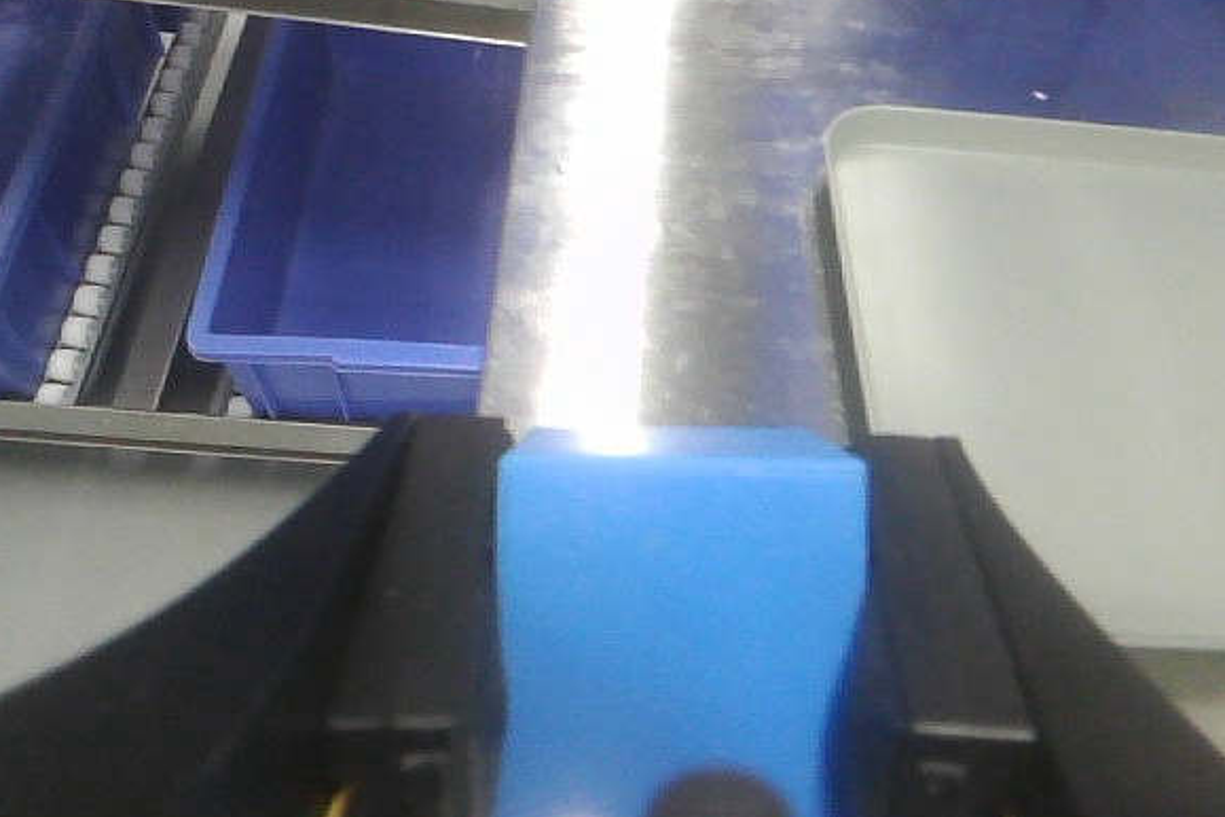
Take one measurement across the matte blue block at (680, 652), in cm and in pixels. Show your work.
Actual span: about 3.0 cm
Edge pixels: (680, 430), (680, 775)
Span in the image = 775 - 430 = 345 px
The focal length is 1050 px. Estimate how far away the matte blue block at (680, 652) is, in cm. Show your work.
Depth = focal length * actual span / span in the image = 1050 * 3.0 / 345 = 9.1 cm
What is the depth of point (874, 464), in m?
0.11
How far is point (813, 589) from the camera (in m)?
0.10
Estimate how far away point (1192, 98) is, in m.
0.54
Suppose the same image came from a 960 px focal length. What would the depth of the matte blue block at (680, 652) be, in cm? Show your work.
Depth = focal length * actual span / span in the image = 960 * 3.0 / 345 = 8.3 cm
